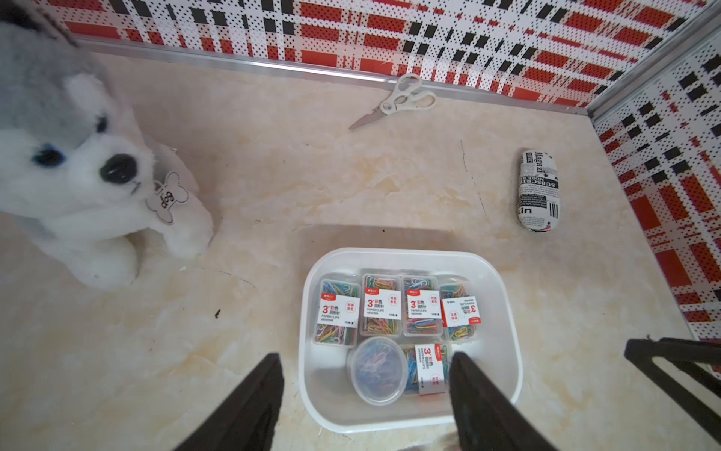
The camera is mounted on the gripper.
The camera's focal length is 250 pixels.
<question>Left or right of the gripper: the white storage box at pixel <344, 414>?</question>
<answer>left</answer>
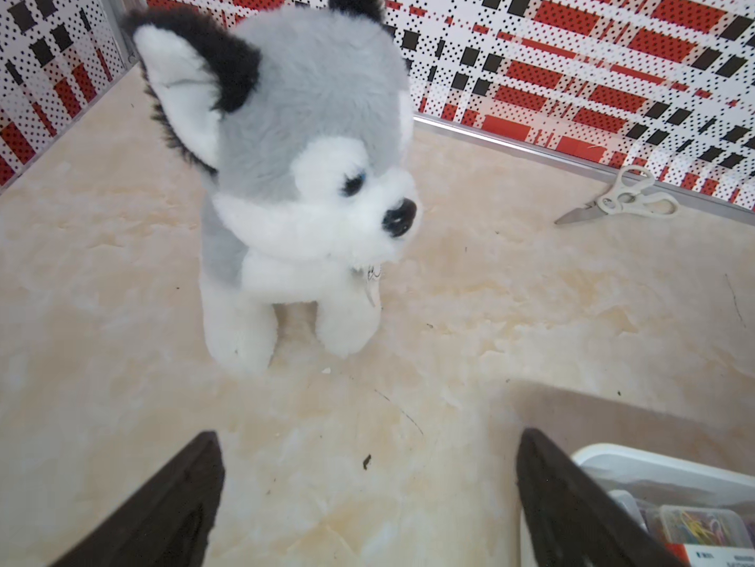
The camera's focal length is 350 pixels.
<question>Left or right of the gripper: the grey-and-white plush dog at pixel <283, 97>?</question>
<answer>left</answer>
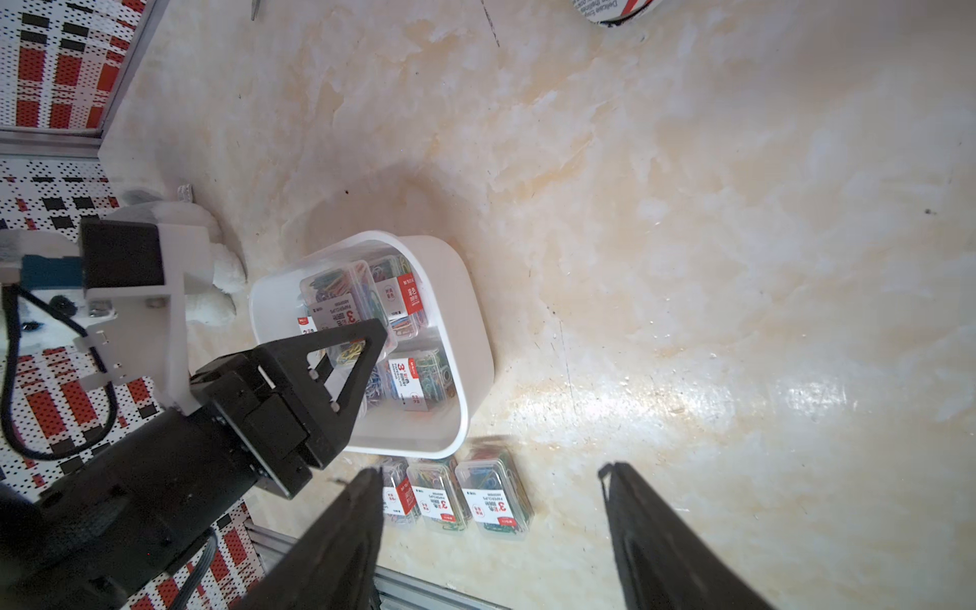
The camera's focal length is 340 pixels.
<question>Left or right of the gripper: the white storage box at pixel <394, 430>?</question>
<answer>left</answer>
